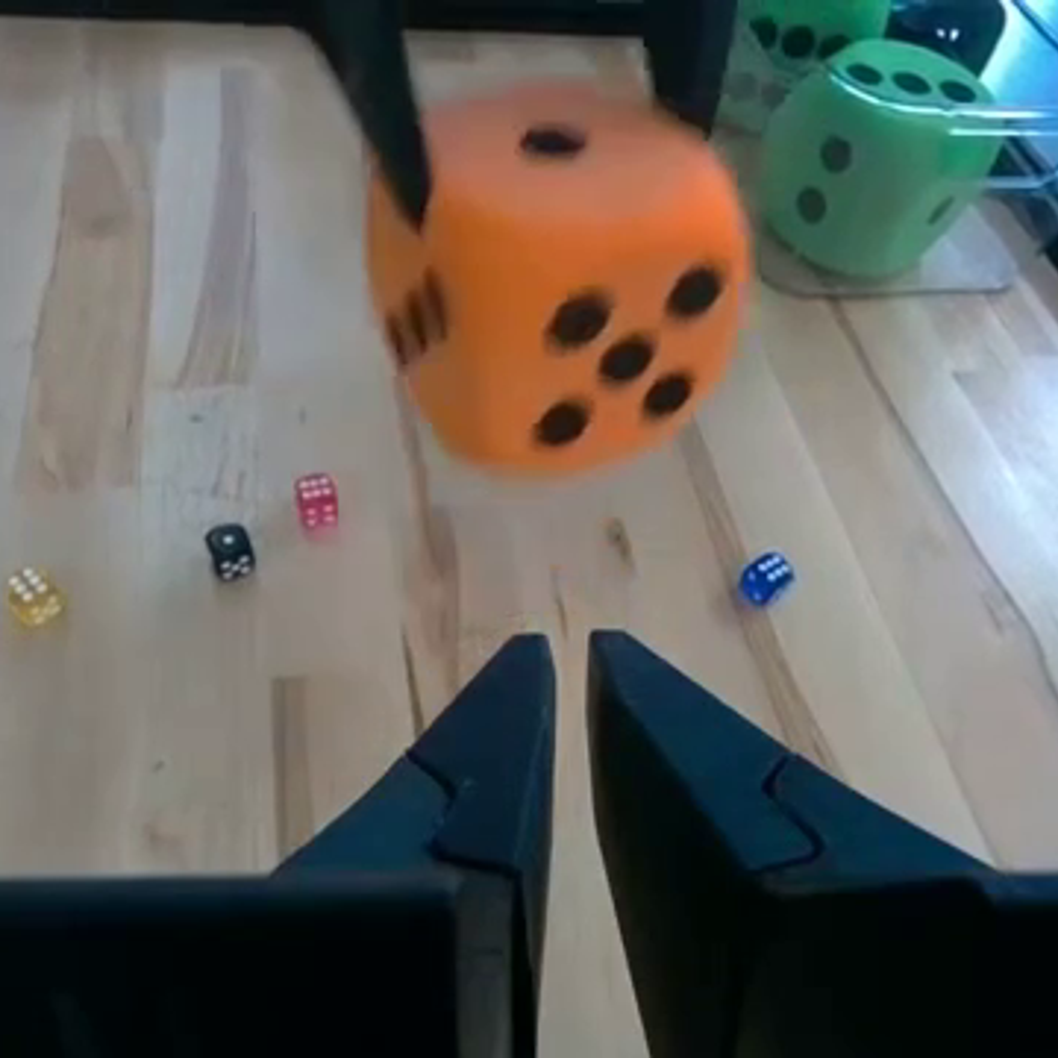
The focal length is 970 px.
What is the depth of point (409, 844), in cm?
6.1
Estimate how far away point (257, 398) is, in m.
0.376
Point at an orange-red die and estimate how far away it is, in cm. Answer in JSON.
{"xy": [556, 298], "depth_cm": 22.0}
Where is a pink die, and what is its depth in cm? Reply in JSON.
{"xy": [315, 498], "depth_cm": 34.2}
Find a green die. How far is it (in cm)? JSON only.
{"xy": [871, 171], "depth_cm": 40.4}
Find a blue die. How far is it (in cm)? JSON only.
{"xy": [768, 577], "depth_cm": 34.0}
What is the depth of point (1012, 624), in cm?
35.7
